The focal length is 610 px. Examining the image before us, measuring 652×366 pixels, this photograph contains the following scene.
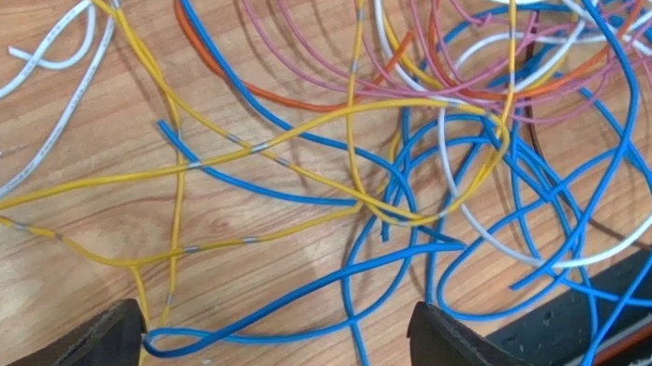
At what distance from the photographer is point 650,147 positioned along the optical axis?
0.227m

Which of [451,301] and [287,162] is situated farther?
[451,301]

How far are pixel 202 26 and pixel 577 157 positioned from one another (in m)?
0.133

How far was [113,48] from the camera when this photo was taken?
0.166 metres

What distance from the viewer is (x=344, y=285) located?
190 mm

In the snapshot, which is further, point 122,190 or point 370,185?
point 370,185

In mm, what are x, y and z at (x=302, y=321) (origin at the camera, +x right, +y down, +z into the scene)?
(-8, 43, 187)

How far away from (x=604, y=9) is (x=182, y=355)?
0.571ft

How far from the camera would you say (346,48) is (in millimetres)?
188

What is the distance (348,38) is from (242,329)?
93 millimetres

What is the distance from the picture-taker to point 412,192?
0.194 meters

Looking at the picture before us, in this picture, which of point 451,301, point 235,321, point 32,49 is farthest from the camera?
point 451,301

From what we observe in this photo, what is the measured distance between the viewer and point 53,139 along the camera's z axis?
0.161m

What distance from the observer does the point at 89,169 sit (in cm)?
16.5

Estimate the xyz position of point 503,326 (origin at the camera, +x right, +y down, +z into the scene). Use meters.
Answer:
(0.061, 0.050, 0.211)

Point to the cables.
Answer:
(458,113)

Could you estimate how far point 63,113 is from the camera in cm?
16.1

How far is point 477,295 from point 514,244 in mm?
22
